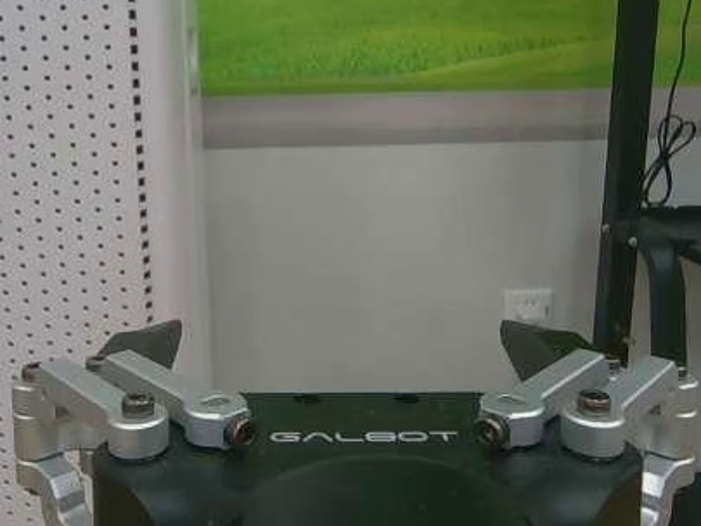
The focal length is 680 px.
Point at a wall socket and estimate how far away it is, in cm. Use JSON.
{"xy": [525, 305], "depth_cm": 114.8}
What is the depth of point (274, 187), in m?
1.099
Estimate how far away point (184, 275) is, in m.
0.620
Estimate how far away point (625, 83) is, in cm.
95.5
